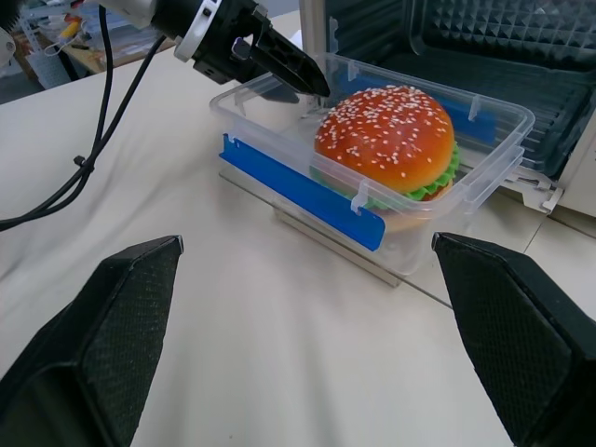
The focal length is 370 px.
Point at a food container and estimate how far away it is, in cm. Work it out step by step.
Location: (280, 162)
Endpoints: (225, 125), (486, 197)
Span in pixels = sqrt((486 - 225)^2 + (197 - 125)^2) = 271 px
Real span ≈ 18.5 cm
Distance = focal length * real span / span in pixels = 370 * 18.5 / 271 = 25.3 cm
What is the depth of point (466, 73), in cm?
41.1
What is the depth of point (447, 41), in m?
0.44
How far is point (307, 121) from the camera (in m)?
0.38
